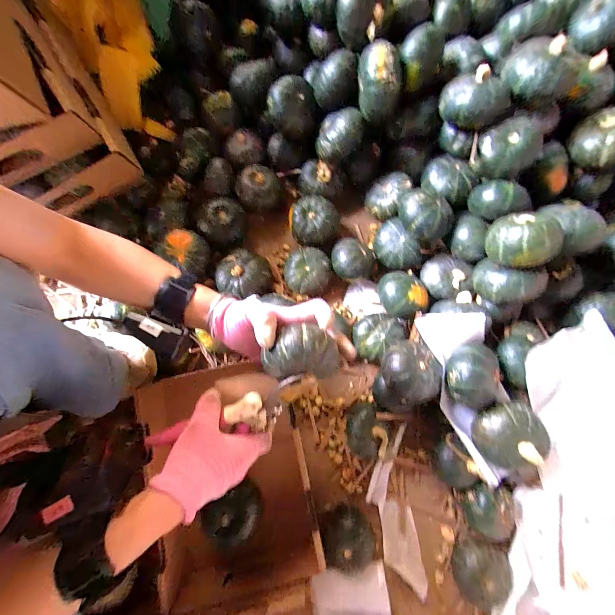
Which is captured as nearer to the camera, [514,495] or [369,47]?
[369,47]

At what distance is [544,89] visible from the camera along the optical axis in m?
0.359

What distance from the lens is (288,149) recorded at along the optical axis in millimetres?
530

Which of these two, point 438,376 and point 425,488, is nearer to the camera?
point 438,376

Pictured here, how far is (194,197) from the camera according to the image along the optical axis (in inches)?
20.57

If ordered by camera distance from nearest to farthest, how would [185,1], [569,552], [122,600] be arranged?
[122,600], [569,552], [185,1]

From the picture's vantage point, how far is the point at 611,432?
423mm

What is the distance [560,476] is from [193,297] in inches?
24.11

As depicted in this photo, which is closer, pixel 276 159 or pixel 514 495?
pixel 514 495

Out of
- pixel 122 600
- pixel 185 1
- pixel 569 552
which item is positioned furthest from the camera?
pixel 185 1

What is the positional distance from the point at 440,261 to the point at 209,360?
17.07 inches

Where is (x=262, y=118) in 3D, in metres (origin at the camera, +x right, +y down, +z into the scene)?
(-0.082, -0.342, 0.492)

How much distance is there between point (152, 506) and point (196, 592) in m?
0.263

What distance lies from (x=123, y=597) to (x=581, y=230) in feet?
2.662

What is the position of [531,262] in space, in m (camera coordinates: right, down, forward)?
(0.297, -0.060, 0.360)

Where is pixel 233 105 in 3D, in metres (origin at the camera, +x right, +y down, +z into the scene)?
(-0.137, -0.376, 0.506)

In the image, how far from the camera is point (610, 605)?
392 mm

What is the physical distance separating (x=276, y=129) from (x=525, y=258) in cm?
45.6

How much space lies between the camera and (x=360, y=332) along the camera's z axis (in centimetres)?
46.2

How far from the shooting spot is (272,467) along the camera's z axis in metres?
0.453

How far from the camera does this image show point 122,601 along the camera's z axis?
1.208ft

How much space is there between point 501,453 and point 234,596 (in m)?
0.421

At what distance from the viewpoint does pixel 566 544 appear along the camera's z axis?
414mm
